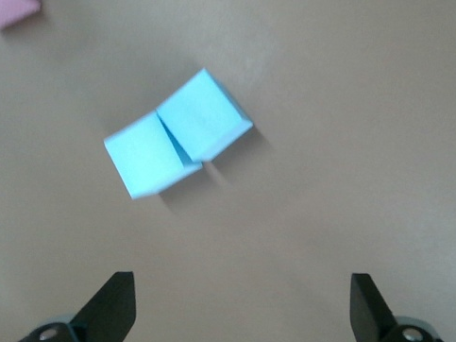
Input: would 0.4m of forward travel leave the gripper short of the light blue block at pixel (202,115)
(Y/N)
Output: N.
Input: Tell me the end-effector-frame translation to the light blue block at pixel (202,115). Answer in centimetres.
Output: It's 4.8cm to the left, 8.3cm up and 17.9cm forward.
